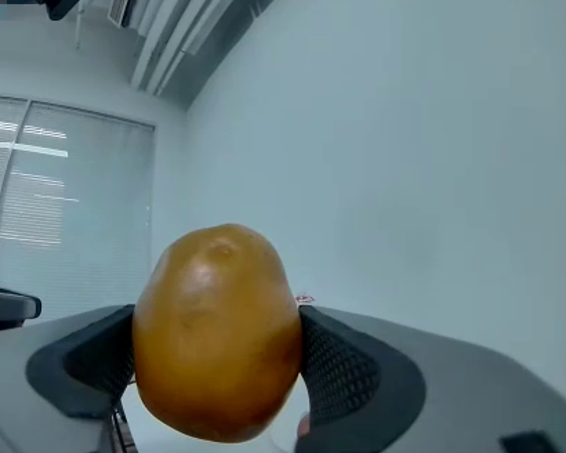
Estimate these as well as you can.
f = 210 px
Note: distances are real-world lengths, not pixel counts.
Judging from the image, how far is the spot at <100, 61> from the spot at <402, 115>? about 242 cm
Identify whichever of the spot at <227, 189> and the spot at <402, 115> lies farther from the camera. the spot at <227, 189>
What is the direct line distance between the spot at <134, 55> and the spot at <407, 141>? about 250 cm
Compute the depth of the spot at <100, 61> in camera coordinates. about 110 cm
